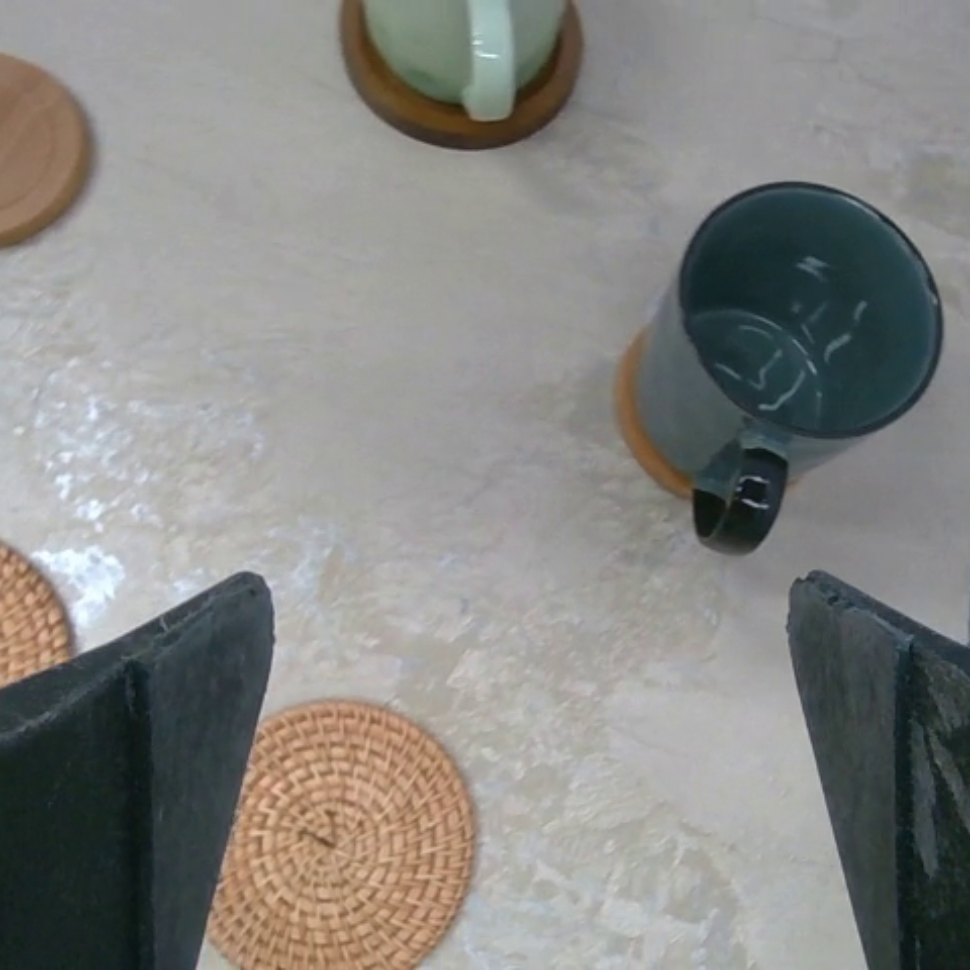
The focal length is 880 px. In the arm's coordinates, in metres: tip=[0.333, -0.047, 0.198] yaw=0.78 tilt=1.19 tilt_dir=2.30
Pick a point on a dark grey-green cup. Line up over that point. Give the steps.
Dark grey-green cup: pixel (797, 324)
Going straight down, the gripper lands at: (479, 685)
Offset right in the picture ≈ 0.127 m
Offset up in the picture ≈ 0.144 m
Picture right, in the arm's axes = (cos(yaw), sin(yaw)) = (cos(0.78), sin(0.78)) = (0.711, 0.703)
Picture up, in the arm's axes = (-sin(yaw), cos(yaw)) = (-0.703, 0.711)
Move = offset right × picture right + offset up × picture up = 0.127 × (0.711, 0.703) + 0.144 × (-0.703, 0.711) = (-0.011, 0.192) m
Goal = tip + move = (0.333, -0.047) + (-0.011, 0.192) = (0.322, 0.145) m
Length of the move = √((-0.011)² + 0.192²) = 0.192 m
Already lined up (within 0.02 m)? 0.192 ≥ 0.02, so no
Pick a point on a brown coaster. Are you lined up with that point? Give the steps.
Brown coaster: pixel (631, 415)
Going straight down, the gripper lands at: (479, 685)
Offset right in the picture ≈ 0.060 m
Offset up in the picture ≈ 0.108 m
Picture right, in the arm's axes = (cos(yaw), sin(yaw)) = (cos(0.78), sin(0.78)) = (0.711, 0.703)
Picture up, in the arm's axes = (-sin(yaw), cos(yaw)) = (-0.703, 0.711)
Move = offset right × picture right + offset up × picture up = 0.060 × (0.711, 0.703) + 0.108 × (-0.703, 0.711) = (-0.033, 0.119) m
Goal = tip + move = (0.333, -0.047) + (-0.033, 0.119) = (0.300, 0.072) m
Length of the move = √((-0.033)² + 0.119²) = 0.123 m
Lined up (within 0.02 m)? 0.123 ≥ 0.02, so no
